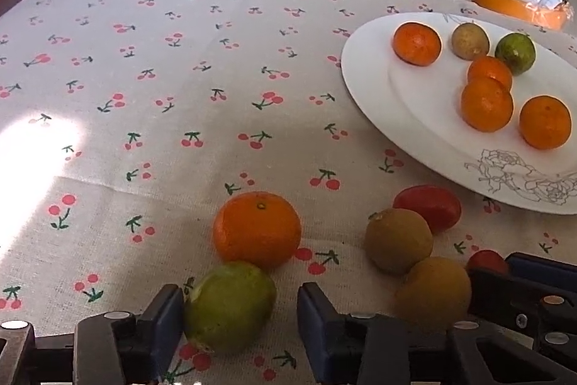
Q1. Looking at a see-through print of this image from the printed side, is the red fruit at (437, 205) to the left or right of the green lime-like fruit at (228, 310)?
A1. Right.

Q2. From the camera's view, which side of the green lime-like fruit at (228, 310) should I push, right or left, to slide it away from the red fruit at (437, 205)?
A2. Right.

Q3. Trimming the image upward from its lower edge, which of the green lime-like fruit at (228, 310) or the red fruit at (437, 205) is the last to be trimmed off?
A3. The red fruit.

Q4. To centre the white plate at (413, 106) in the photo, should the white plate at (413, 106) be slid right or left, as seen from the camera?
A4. Left.

